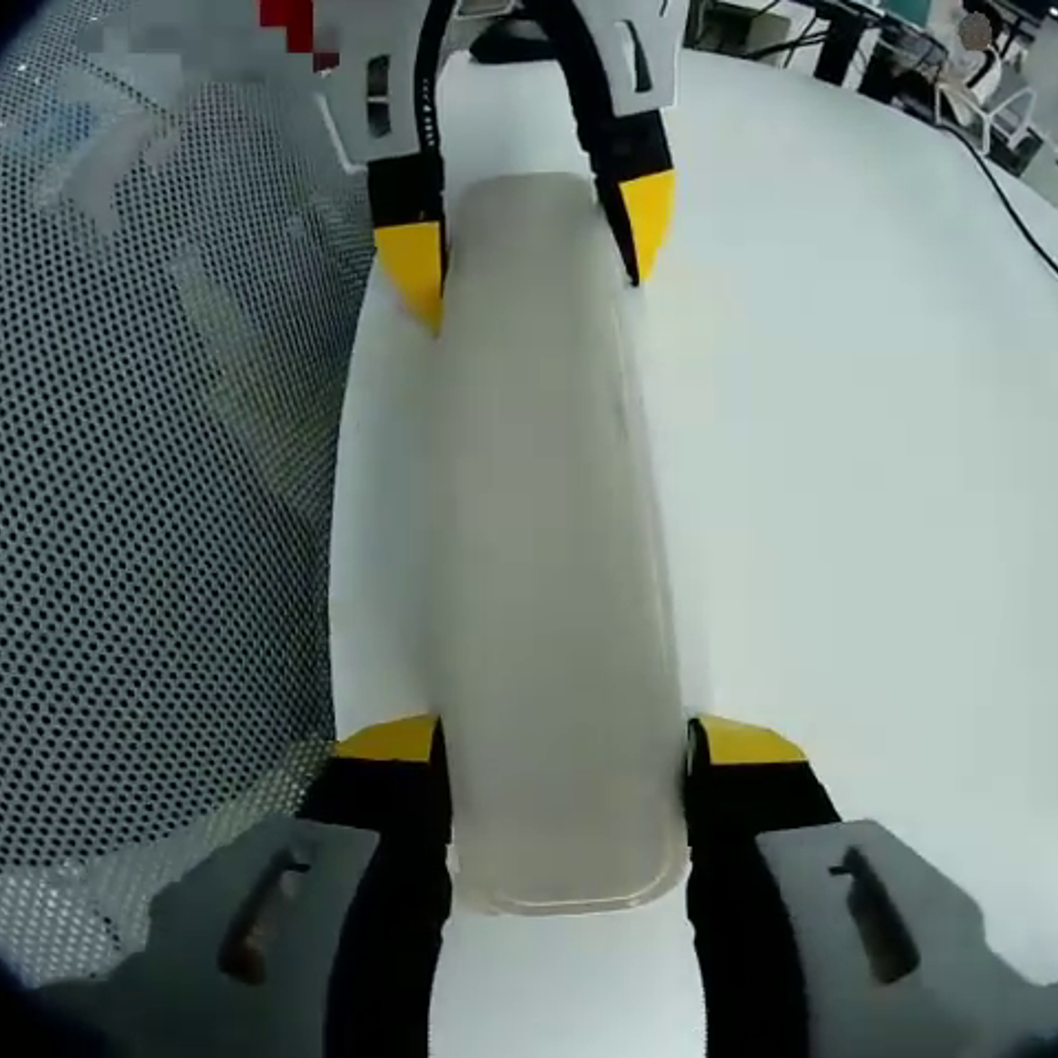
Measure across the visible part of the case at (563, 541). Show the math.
True size ≈ 5.5 cm
Endpoints: (431, 557), (658, 531)
Size in the image = √((658 − 431)² + (557 − 531)²) = 228 px
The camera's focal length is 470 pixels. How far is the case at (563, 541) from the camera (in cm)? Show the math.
Distance = focal length × true size ÷ size in the image = 470 × 5.5 ÷ 228 = 11.3 cm
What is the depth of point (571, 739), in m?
0.093
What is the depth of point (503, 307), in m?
0.124
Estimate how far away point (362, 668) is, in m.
0.129
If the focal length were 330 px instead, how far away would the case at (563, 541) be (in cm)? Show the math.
Distance = focal length × true size ÷ size in the image = 330 × 5.5 ÷ 228 = 8.0 cm
